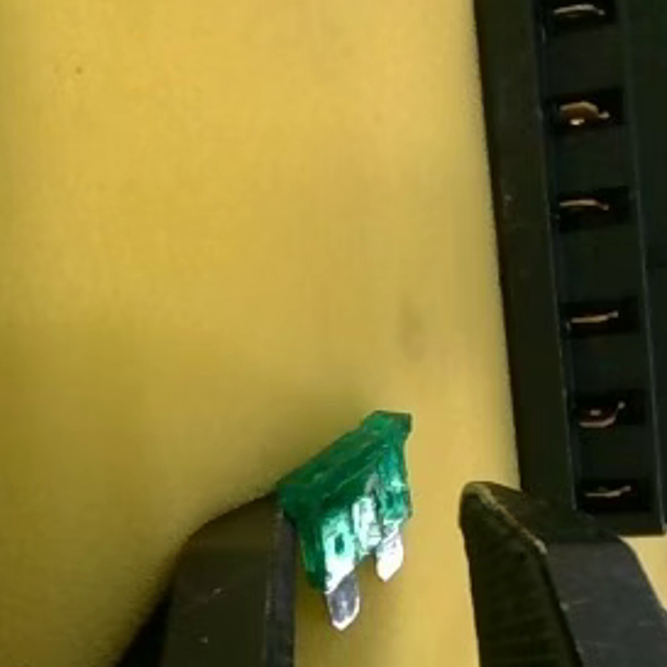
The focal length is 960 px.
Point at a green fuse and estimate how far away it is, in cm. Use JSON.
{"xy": [348, 499], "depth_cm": 9.6}
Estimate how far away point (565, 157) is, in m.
0.173
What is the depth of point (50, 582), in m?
0.071
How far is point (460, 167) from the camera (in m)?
0.165
